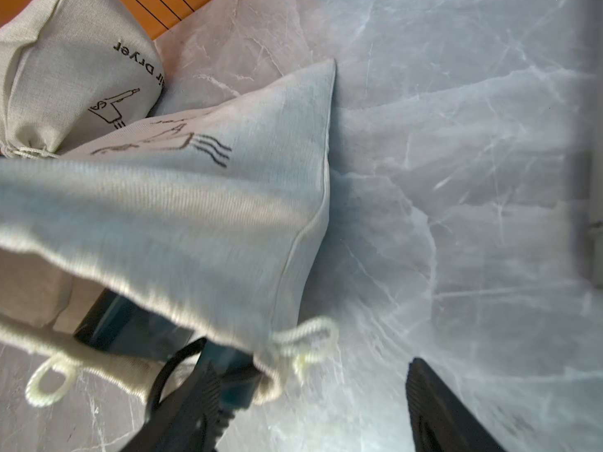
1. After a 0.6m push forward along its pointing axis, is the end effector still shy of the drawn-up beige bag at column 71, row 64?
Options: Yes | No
No
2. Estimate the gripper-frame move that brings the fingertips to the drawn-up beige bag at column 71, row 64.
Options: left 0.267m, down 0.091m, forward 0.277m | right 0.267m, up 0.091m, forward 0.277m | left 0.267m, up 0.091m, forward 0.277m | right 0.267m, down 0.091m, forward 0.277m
left 0.267m, up 0.091m, forward 0.277m
